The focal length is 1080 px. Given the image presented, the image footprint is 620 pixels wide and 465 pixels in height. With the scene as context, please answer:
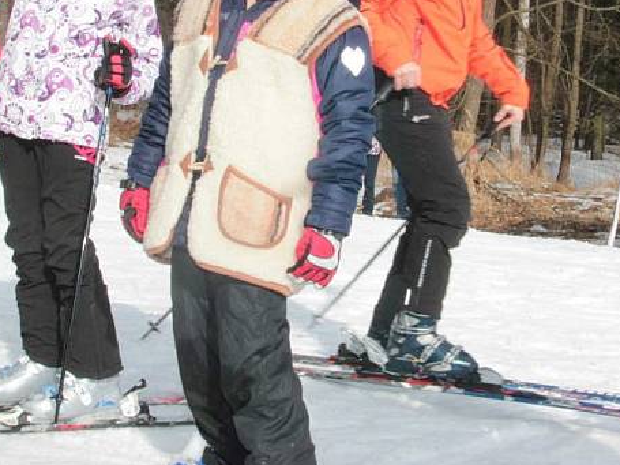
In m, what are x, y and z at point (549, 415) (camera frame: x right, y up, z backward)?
(0.91, -0.69, -4.23)

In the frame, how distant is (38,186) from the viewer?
3594 millimetres

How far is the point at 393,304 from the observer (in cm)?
443

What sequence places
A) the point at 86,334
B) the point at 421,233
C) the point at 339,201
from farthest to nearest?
the point at 421,233
the point at 86,334
the point at 339,201

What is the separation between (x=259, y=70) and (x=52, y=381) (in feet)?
5.29

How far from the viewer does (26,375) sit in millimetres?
3661

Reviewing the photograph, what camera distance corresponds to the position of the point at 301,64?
103 inches

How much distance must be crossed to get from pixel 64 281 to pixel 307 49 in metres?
1.41

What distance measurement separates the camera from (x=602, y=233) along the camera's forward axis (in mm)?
13817

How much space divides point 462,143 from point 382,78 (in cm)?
1002

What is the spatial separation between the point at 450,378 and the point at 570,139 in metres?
20.1

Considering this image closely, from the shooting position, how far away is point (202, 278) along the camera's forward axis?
8.80 ft

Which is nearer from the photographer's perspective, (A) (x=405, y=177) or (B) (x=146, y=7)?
(B) (x=146, y=7)

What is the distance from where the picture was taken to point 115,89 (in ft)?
11.4

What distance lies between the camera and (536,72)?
2989 cm

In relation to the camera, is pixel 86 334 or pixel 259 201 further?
pixel 86 334

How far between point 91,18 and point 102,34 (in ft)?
0.22

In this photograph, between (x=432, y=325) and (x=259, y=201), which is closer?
(x=259, y=201)

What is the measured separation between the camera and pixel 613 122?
2608cm

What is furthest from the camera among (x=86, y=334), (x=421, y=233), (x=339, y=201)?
(x=421, y=233)

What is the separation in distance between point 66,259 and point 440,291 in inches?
61.3

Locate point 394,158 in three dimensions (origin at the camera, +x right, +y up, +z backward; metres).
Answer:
(0.33, 0.29, -4.32)

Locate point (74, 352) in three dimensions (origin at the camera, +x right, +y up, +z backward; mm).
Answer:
(-795, -405, -3606)
